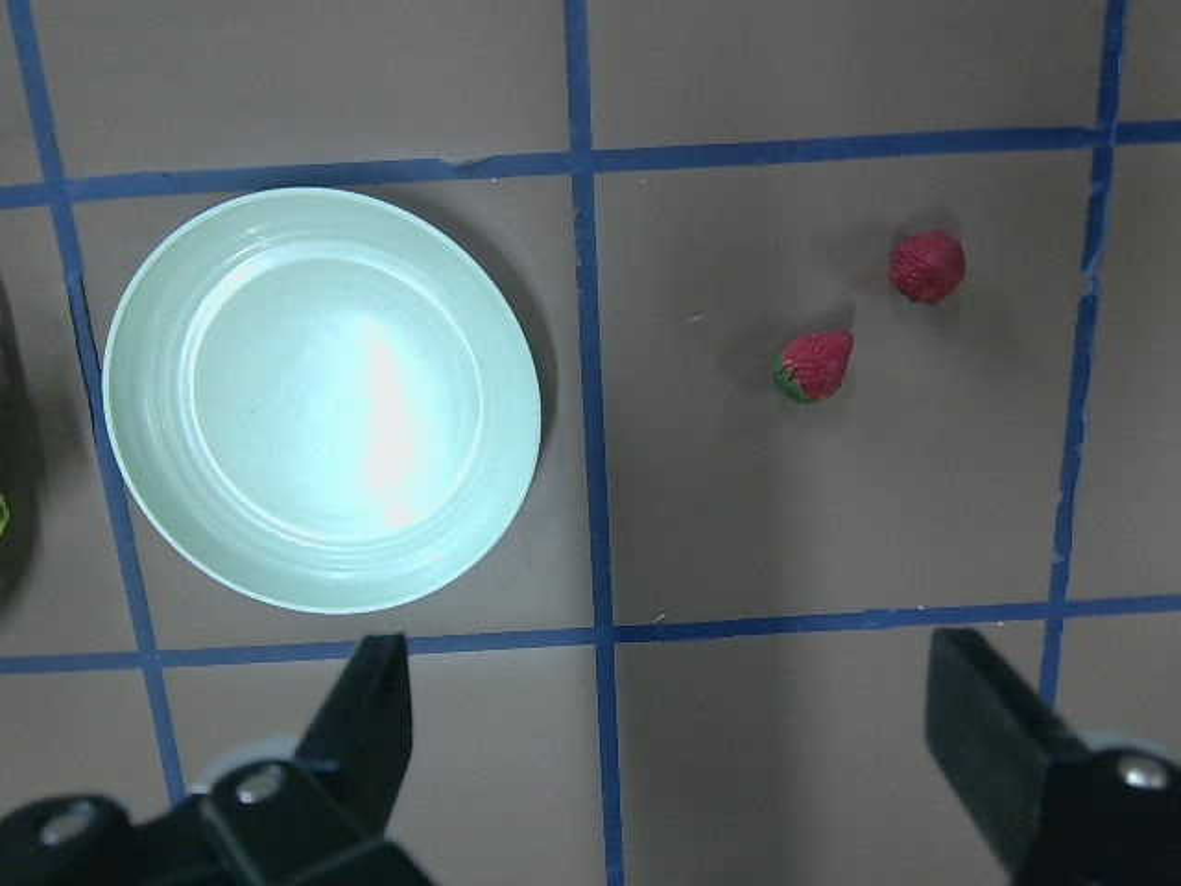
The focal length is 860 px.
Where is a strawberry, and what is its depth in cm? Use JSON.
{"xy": [809, 377], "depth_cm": 39.6}
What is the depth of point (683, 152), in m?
0.394
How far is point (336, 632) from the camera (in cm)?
45.6
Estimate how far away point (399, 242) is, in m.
0.388
